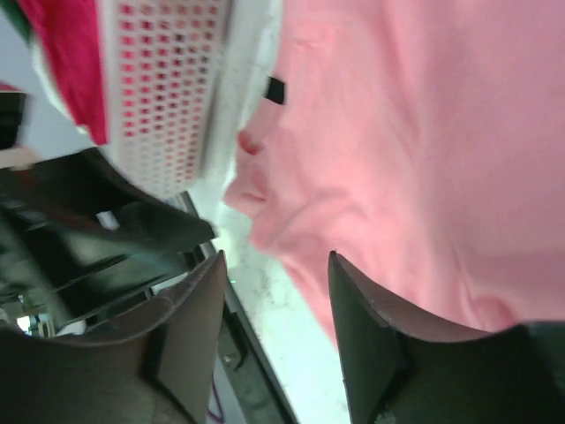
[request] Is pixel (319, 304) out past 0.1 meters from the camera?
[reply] Yes
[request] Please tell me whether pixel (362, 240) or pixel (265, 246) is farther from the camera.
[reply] pixel (265, 246)
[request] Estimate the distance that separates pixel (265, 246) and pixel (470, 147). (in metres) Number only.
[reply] 0.151
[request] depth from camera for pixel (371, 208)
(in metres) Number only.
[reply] 0.202
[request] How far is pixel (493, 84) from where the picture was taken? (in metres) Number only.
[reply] 0.135
